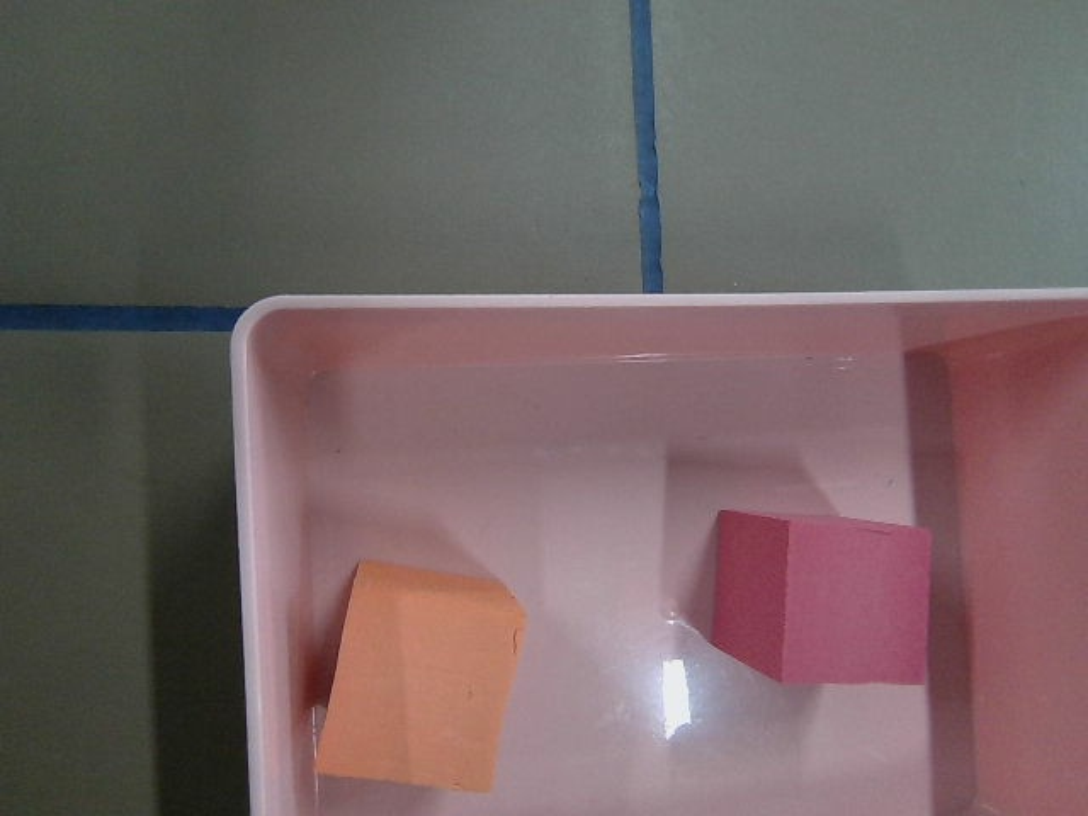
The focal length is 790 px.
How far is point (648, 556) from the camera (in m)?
0.351
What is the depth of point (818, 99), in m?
0.384
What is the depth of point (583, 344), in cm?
31.1
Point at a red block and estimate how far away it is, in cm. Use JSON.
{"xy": [821, 595], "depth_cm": 30.1}
